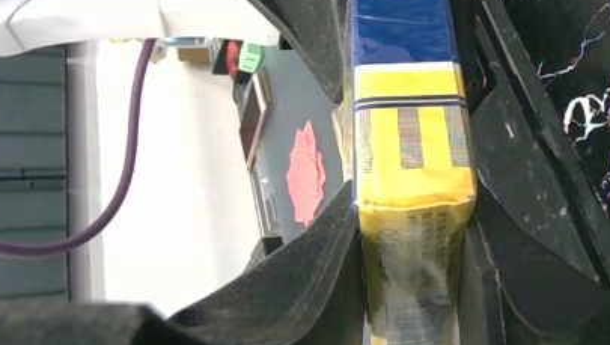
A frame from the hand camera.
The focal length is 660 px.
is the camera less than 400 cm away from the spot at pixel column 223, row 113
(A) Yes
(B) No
A
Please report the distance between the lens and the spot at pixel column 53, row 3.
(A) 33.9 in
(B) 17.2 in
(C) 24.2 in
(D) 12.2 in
B
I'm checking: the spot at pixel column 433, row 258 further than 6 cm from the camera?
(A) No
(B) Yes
B
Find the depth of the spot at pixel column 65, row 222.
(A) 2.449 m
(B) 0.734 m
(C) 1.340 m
A
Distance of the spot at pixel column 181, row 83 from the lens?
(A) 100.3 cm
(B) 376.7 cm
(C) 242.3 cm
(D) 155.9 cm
C
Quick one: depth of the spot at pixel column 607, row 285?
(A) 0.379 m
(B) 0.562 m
A
